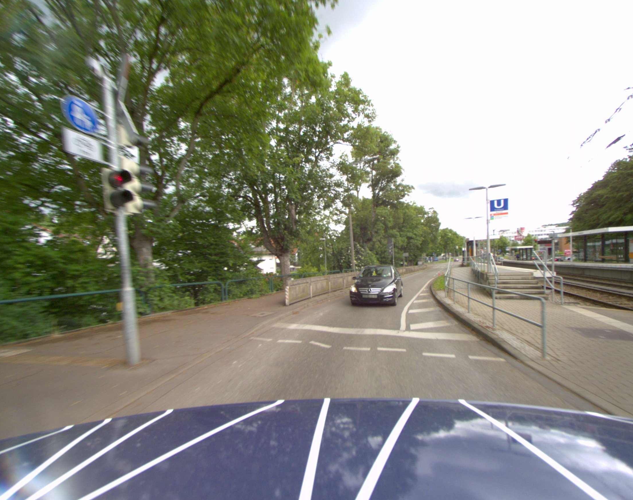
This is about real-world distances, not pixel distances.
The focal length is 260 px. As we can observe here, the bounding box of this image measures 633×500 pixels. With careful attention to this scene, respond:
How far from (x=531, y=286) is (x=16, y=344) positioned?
50.6 feet

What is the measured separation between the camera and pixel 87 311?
8.01 meters

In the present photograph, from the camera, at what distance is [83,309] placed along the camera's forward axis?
7.38 meters

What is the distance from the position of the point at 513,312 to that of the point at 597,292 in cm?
846

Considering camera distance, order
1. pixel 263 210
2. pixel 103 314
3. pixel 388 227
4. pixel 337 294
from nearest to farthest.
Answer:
pixel 103 314 → pixel 337 294 → pixel 263 210 → pixel 388 227

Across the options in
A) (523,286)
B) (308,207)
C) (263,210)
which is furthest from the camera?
(308,207)

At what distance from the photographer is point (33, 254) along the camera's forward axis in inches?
264

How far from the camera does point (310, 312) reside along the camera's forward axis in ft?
30.4

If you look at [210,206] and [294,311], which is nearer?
[294,311]

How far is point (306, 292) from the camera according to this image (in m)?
11.0

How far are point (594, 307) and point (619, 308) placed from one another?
1.28m

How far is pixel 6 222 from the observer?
6021 millimetres

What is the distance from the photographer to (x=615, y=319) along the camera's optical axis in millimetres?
6222

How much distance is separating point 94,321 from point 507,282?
47.3 ft

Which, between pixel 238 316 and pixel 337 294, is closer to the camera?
pixel 238 316

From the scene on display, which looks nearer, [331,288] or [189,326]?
[189,326]

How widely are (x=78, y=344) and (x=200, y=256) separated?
20.1 feet

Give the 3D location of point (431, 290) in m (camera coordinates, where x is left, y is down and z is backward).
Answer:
(-6.68, 2.35, -14.79)

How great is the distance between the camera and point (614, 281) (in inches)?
644

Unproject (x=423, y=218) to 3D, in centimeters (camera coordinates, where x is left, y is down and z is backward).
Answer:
(-2031, -584, -4920)

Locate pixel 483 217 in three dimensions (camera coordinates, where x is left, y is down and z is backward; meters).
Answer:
(-12.94, -2.49, -19.97)

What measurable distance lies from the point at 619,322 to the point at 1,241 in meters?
14.2

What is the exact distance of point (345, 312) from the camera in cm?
881
